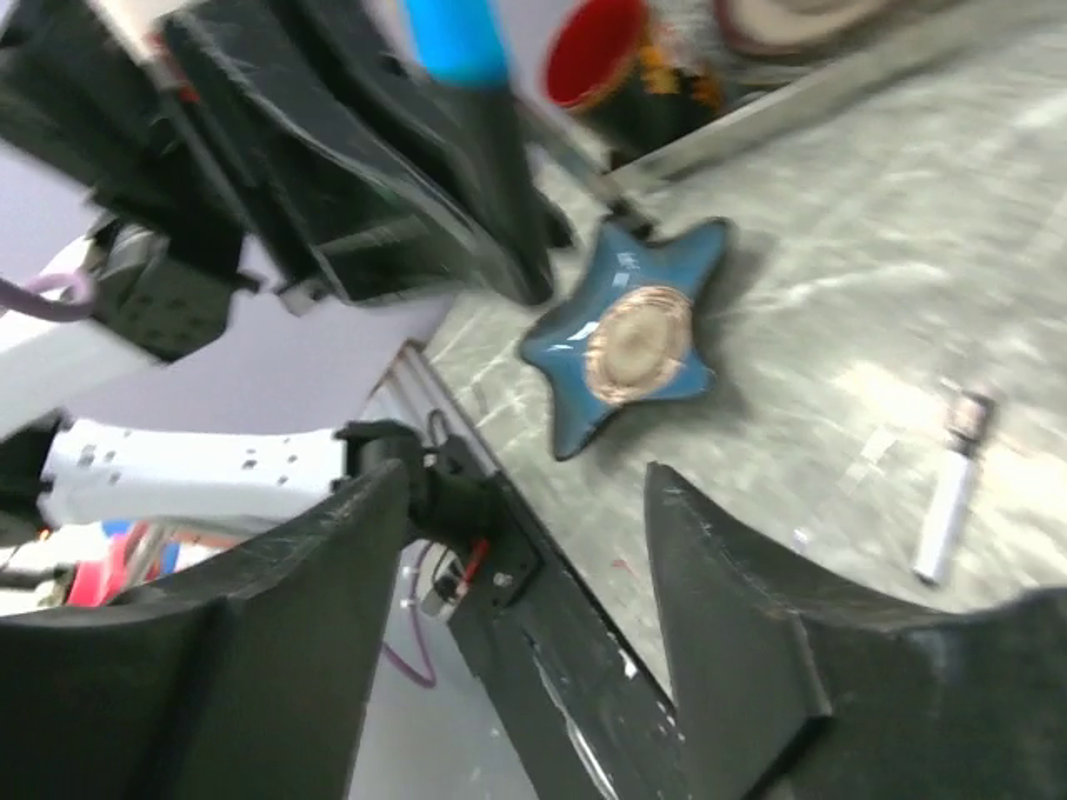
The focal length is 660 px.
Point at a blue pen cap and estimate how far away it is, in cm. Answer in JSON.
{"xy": [460, 50], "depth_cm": 14.1}
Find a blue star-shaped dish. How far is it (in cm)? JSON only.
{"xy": [639, 290], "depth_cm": 55.2}
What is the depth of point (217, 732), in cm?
6.6
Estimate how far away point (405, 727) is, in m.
0.57
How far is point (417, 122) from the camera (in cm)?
19.6
